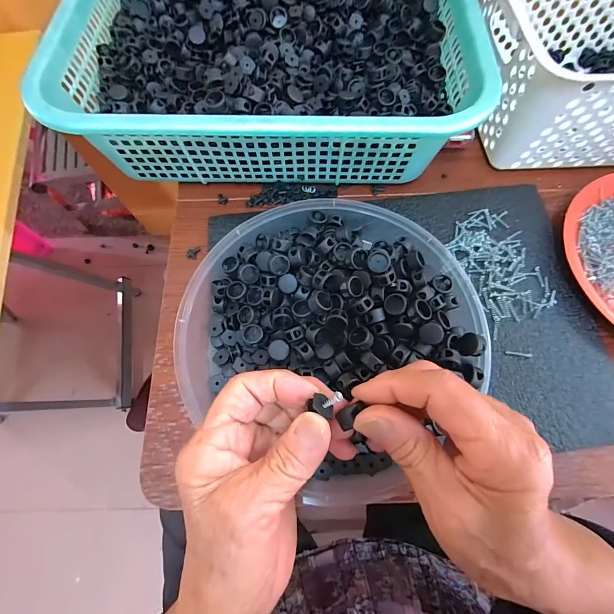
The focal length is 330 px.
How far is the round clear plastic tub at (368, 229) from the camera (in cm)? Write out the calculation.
Opposite edges: (174, 356), (492, 358)
Physical size ~ 26.3 cm
Apparent size = sqrt((492 - 174)**2 + (358 - 356)**2) = 318 px
Distance from the camera = focal length * physical size / apparent size = 330 * 26.3 / 318 = 27.3 cm
